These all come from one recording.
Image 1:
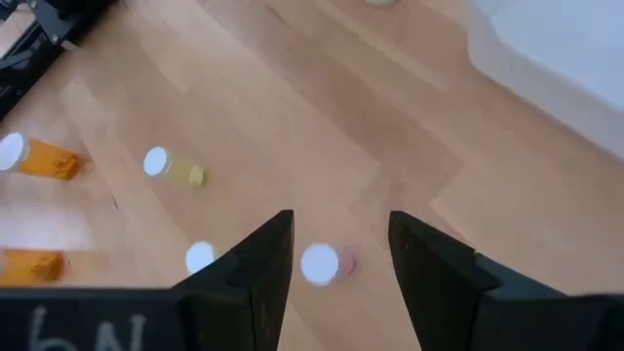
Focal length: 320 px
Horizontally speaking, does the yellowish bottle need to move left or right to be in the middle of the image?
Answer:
right
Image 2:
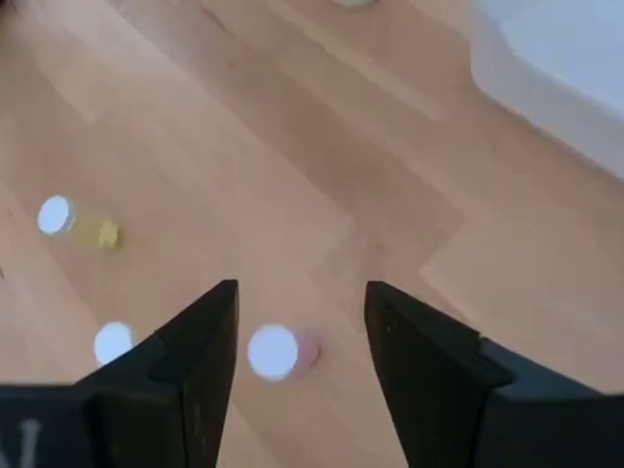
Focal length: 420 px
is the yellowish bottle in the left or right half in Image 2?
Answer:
left
